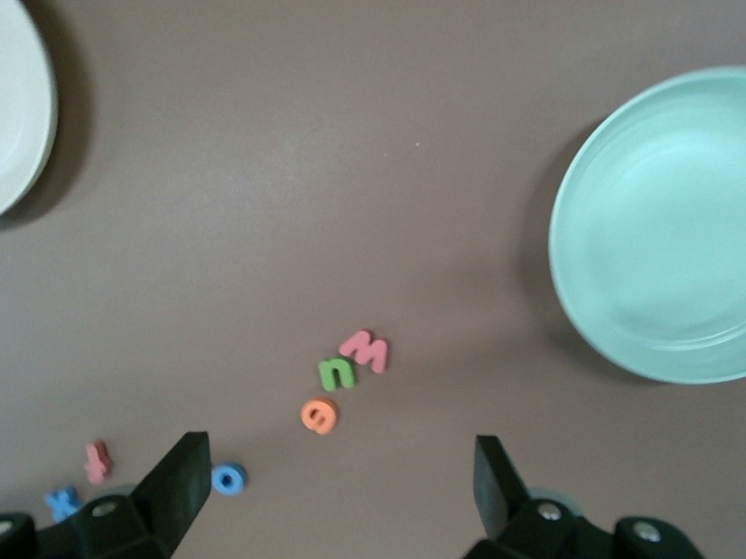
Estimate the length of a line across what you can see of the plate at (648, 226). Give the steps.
True size ~ 18.6 cm
Edge pixels: (647, 90), (647, 376)
Apparent size = 376 - 90 = 286 px
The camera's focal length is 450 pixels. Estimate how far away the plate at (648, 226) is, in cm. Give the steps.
Distance = focal length * true size / apparent size = 450 * 18.6 / 286 = 29.3 cm
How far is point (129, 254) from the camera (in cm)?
34.6
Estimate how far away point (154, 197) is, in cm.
33.8
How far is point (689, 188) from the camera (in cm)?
30.0
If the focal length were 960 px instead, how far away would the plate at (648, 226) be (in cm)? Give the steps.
Distance = focal length * true size / apparent size = 960 * 18.6 / 286 = 62.4 cm
